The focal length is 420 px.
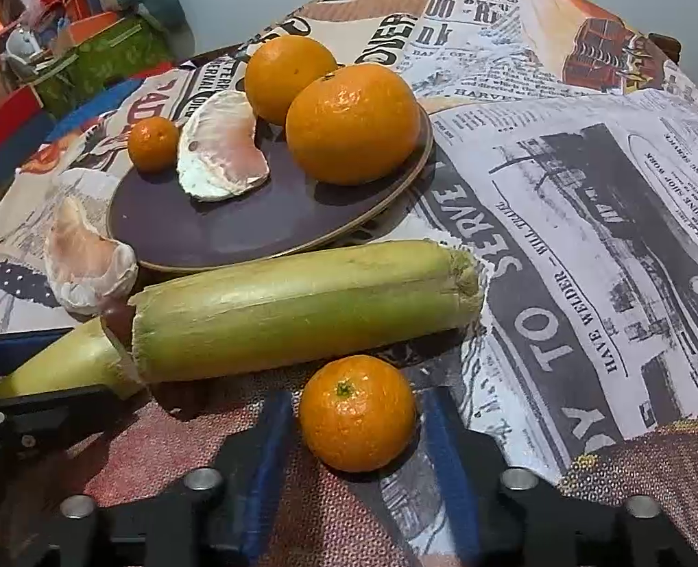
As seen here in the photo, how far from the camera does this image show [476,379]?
0.426ft

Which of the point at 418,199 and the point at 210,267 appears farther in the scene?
the point at 418,199

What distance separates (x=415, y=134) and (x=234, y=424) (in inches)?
5.95

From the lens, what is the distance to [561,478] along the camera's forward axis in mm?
103

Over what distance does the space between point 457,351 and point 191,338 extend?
86 mm

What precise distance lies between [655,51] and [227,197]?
1.688 ft

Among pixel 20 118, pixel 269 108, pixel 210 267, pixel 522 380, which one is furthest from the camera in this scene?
pixel 20 118

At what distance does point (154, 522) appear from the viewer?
6.2 centimetres

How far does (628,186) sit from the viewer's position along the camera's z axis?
18.9 cm

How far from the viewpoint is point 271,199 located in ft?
0.73

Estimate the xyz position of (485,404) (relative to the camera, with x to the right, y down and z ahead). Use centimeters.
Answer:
(4.2, 3.7, 12.3)

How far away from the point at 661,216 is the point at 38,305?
1.159ft

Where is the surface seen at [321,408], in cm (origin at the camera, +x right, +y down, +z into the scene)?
(-0.7, 3.3, 11.0)

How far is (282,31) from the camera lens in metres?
0.43

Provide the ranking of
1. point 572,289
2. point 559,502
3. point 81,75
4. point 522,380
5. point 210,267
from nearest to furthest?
1. point 559,502
2. point 522,380
3. point 572,289
4. point 210,267
5. point 81,75

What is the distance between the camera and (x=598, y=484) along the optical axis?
101mm

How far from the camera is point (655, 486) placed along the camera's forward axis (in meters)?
0.10

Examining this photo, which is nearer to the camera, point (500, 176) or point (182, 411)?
point (182, 411)

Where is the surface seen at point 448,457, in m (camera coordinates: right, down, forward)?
(0.022, 0.039, 0.087)

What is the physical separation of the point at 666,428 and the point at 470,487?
9.6cm

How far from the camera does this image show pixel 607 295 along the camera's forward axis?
0.14m

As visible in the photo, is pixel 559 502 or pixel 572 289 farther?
pixel 572 289

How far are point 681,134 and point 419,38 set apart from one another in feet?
0.93
